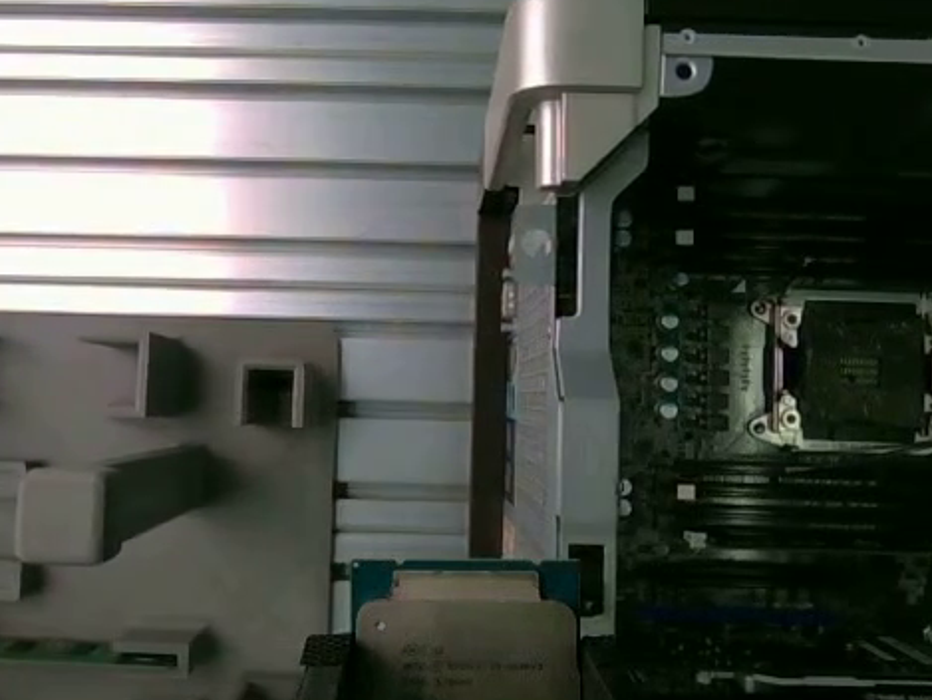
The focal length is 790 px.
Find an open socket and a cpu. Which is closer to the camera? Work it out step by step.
Open socket: at (859, 358), depth ≈ 36.5 cm
Cpu: at (462, 691), depth ≈ 15.0 cm
Comparison: 15.0 < 36.5
Answer: cpu
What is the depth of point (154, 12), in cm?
40.1
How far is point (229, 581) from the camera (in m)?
0.38
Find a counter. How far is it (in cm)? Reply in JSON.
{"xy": [183, 130], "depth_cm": 39.8}
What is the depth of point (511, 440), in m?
0.35
